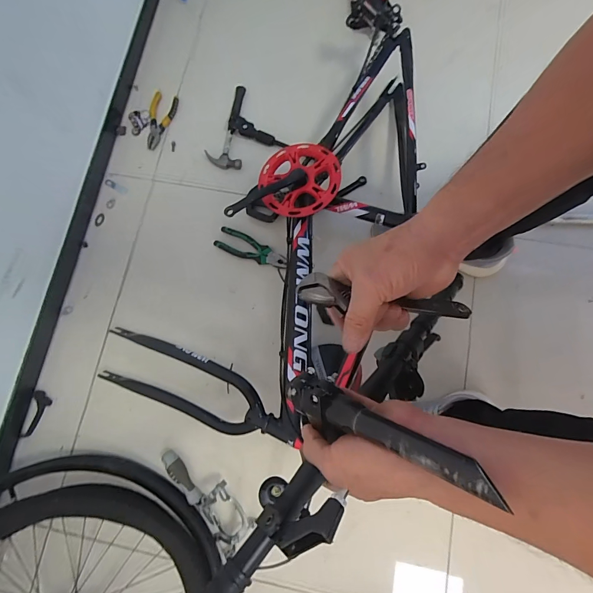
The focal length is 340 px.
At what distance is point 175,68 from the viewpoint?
2.953ft

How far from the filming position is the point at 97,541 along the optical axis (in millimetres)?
664

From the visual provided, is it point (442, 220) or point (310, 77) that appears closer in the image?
point (442, 220)

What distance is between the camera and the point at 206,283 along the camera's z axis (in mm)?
785

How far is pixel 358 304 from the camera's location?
0.942 feet

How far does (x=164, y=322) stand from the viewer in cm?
77.1

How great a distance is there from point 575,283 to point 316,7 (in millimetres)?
1220

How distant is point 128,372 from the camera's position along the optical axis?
0.739 m

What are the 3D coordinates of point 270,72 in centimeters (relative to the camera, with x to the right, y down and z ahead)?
(-8.6, -75.3, 113.7)

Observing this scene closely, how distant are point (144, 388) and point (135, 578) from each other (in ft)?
1.165

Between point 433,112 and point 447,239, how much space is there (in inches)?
33.38

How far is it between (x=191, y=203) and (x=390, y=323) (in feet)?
2.168

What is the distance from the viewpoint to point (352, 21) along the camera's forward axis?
744 millimetres

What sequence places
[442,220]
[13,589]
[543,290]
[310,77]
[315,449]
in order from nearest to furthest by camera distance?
[442,220]
[315,449]
[13,589]
[543,290]
[310,77]

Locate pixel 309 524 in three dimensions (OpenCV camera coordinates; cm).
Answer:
(1.1, 18.3, 27.1)

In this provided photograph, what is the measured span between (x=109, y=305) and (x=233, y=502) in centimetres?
49.1

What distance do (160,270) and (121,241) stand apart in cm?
11.2

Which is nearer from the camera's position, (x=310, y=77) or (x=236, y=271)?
(x=236, y=271)

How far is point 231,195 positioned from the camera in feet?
2.689

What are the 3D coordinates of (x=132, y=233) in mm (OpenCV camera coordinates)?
(-384, -147, 793)

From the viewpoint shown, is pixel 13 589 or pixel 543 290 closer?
pixel 13 589

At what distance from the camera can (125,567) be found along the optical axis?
650mm

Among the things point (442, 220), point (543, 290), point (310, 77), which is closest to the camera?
point (442, 220)
